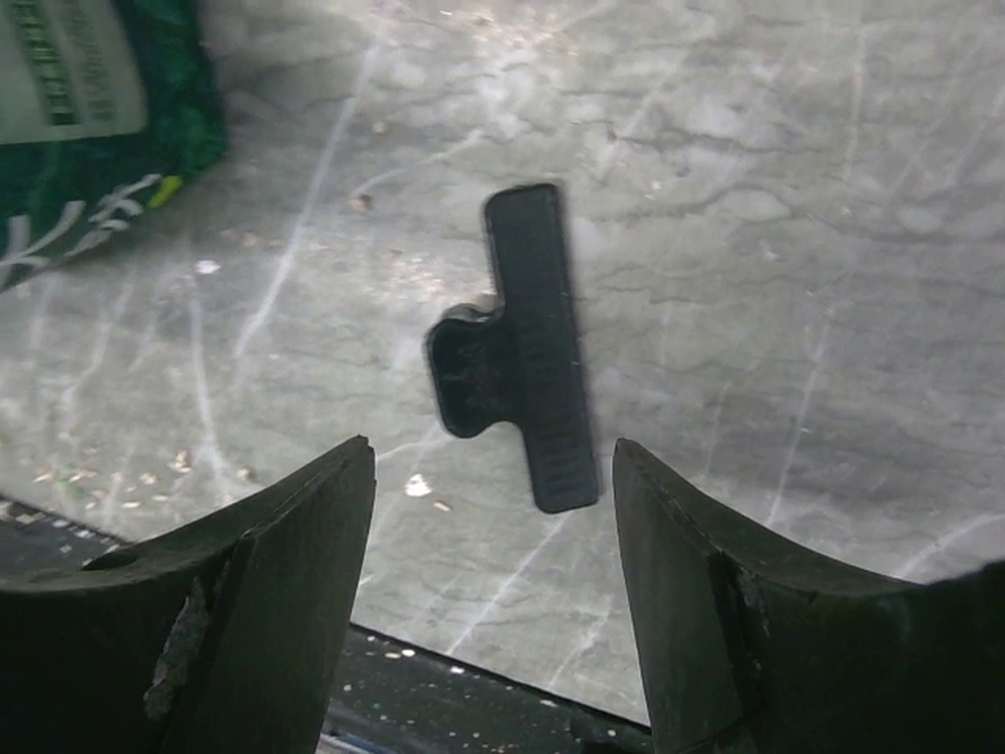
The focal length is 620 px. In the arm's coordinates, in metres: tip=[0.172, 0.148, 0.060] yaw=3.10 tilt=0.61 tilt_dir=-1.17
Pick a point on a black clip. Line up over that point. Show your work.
Black clip: pixel (520, 349)
Spot straight below the gripper: (535, 393)
Offset right in the image ≈ -0.005 m
Offset up in the image ≈ 0.013 m
Image right, in the arm's axes = (cos(yaw), sin(yaw)) = (cos(3.10), sin(3.10)) = (-0.999, 0.042)
Image up, in the arm's axes = (-sin(yaw), cos(yaw)) = (-0.042, -0.999)
Move = offset right · image right + offset up · image up = -0.005 · (-0.999, 0.042) + 0.013 · (-0.042, -0.999) = (0.004, -0.013) m
Target = tip + move = (0.172, 0.148) + (0.004, -0.013) = (0.176, 0.135) m
Length of the move = √(0.004² + (-0.013)²) = 0.014 m
Lined up before the move (within 0.02 m)? 0.014 < 0.02, so yes
